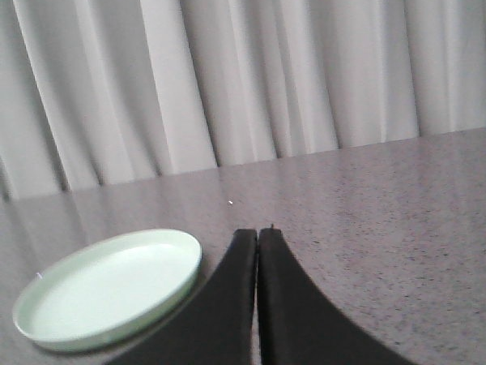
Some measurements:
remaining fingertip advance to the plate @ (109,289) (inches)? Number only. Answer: 9.2
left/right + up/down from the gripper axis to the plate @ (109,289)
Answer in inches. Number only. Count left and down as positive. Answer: (5.8, 8.0)
